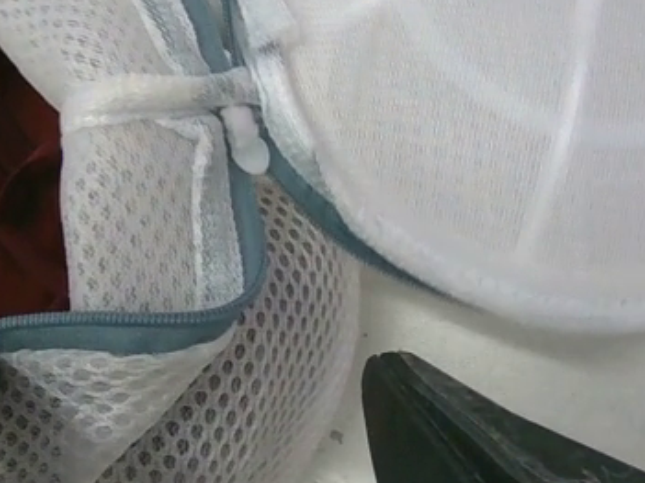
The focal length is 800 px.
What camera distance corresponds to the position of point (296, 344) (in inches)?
6.79

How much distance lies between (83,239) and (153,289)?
1.5 cm

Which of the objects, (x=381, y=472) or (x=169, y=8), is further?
(x=169, y=8)

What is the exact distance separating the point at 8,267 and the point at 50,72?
0.053 m

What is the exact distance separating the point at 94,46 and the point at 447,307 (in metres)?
0.121

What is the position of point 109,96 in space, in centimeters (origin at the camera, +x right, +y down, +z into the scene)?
(-3.9, -2.7, 14.2)

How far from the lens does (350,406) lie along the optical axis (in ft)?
0.751

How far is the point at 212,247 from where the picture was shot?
0.148 metres

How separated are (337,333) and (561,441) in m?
0.087

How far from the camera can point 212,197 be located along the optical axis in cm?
15.0

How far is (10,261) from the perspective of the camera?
18.2 cm

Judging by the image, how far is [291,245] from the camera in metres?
0.174

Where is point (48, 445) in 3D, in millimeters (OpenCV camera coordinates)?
(-48, 36, 135)

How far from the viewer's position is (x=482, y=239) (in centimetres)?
18.4

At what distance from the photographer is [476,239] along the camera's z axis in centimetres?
18.4

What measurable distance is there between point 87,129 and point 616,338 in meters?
0.145

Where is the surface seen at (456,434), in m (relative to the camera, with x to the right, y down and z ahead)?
(0.017, 0.025, 0.105)

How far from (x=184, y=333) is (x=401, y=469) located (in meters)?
0.042

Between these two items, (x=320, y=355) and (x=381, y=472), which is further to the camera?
(x=320, y=355)

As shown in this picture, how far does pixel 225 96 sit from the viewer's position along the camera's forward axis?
157mm
